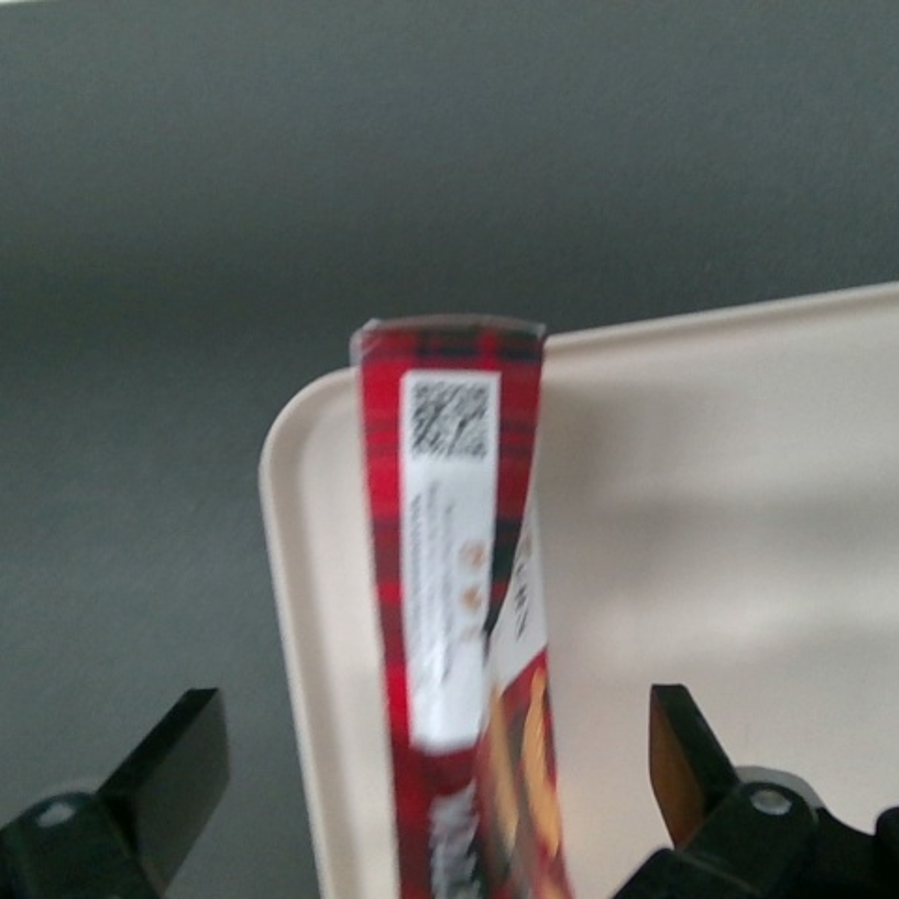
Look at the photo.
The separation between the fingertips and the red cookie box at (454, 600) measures 3.4 centimetres.
